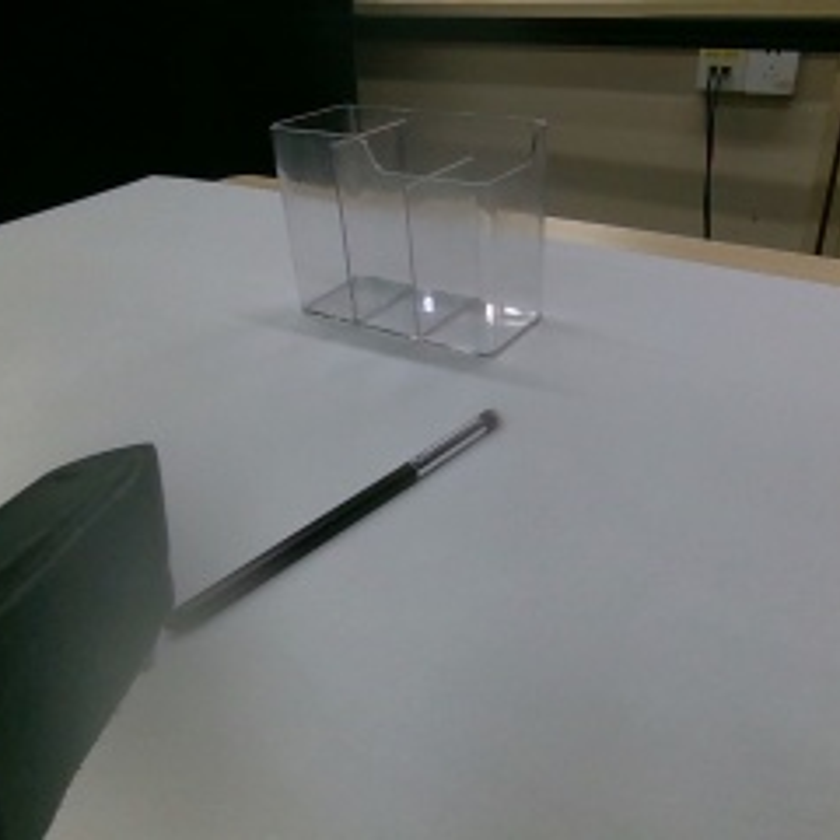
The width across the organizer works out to thirteen centimetres.
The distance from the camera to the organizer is thirty-four centimetres.
